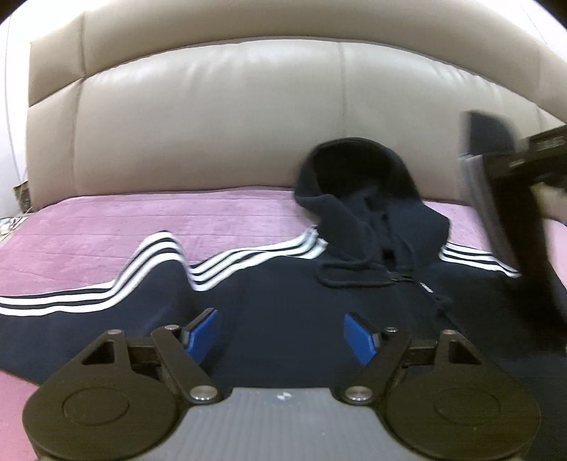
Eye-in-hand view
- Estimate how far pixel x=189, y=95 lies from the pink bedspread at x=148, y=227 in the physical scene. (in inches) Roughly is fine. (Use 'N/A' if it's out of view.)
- 10 in
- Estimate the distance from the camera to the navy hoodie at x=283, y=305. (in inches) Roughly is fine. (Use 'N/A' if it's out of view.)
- 11 in
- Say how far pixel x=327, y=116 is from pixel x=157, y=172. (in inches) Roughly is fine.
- 14 in
